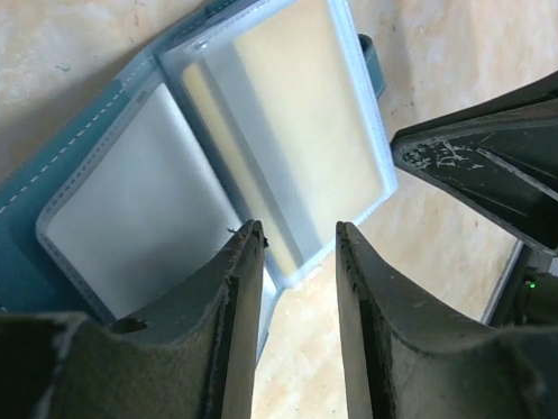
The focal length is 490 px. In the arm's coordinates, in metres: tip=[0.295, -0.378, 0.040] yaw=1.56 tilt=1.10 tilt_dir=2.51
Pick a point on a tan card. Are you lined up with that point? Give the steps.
Tan card: at (310, 116)
Going straight down, the gripper lands at: (237, 223)
Error right in the picture ≈ 0.015 m
Error up in the picture ≈ 0.037 m
Picture right, in the arm's axes = (cos(yaw), sin(yaw)) = (cos(1.56), sin(1.56)) = (0.011, 1.000)
Picture up, in the arm's axes = (-sin(yaw), cos(yaw)) = (-1.000, 0.011)
Move = error right × picture right + error up × picture up = 0.015 × (0.011, 1.000) + 0.037 × (-1.000, 0.011) = (-0.037, 0.015) m
New position = tip + move = (0.295, -0.378) + (-0.037, 0.015) = (0.258, -0.363) m
Distance to move = √((-0.037)² + 0.015²) = 0.040 m
Lined up (within 0.02 m)? 0.040 ≥ 0.02, so no
